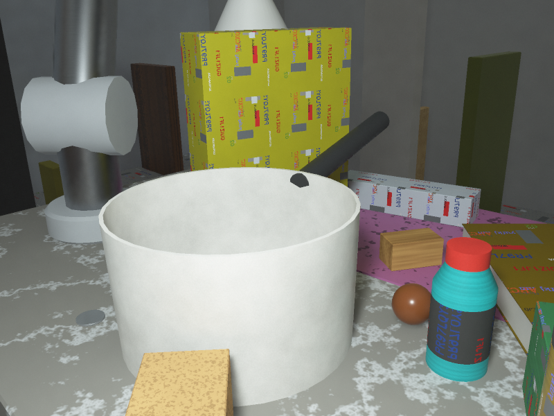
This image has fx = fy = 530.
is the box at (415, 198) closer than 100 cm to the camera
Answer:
Yes.
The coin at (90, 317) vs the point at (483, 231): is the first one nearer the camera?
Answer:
Yes.
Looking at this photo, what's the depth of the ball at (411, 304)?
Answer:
The scene depth at the ball at (411, 304) is 43.5 cm.
